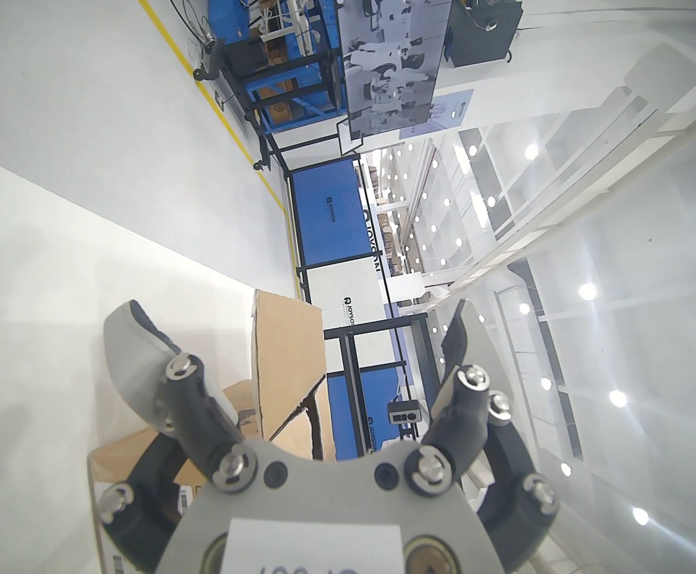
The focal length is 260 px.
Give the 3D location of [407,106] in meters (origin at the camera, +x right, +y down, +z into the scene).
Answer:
(0.741, -1.835, 2.500)

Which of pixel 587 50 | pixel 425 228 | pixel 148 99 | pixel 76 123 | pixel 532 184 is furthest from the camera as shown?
pixel 425 228

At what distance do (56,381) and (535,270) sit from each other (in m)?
6.58

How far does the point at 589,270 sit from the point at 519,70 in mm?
3457

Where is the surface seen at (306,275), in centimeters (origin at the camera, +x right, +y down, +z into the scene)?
(-35.5, -22.9, 360.8)

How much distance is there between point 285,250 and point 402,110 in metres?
1.96

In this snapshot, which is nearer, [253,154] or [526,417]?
[253,154]

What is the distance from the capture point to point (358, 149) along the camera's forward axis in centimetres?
340.3

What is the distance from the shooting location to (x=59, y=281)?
20.9 cm

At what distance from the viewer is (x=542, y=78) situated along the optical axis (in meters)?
2.86

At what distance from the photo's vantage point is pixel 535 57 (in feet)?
9.06

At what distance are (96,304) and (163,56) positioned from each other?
1.96 metres

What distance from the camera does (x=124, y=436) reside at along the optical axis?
24.2 cm

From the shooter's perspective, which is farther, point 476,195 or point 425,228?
point 425,228

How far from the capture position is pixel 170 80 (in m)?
1.44

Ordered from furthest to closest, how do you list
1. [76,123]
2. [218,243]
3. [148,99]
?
[218,243], [148,99], [76,123]

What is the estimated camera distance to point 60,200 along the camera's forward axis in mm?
217

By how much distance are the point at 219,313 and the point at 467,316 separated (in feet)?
1.41

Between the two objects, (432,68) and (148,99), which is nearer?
(148,99)

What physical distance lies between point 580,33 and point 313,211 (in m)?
4.00

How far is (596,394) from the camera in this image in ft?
12.70

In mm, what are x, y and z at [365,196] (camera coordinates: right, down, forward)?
(459, -1349, 3664)

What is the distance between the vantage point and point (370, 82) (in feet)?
7.17
